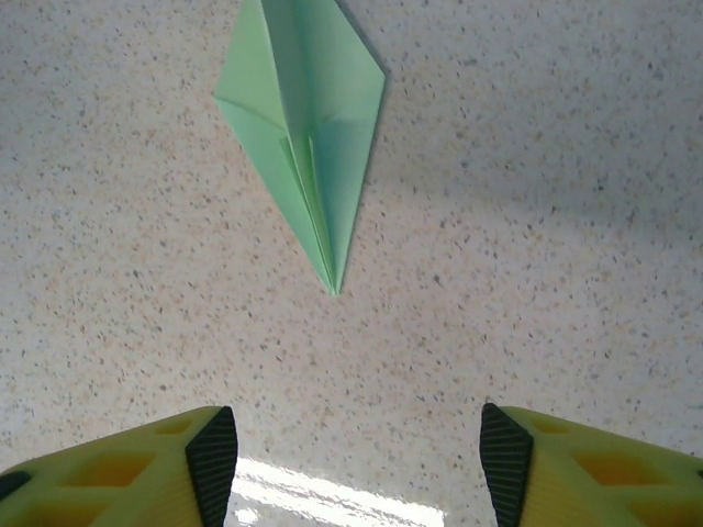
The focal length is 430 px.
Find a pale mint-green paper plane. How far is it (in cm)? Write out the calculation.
Position in the image: (299, 90)
Opposite edges: (229, 124), (368, 154)
Span in pixels = √((368 − 229)² + (154 − 124)²) = 142 px
True span ≈ 9.1 cm
Depth = focal length × true span ÷ span in pixels = 430 × 9.1 ÷ 142 = 27.6 cm
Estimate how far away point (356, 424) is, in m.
0.248
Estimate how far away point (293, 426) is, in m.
0.254
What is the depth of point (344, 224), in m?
0.256
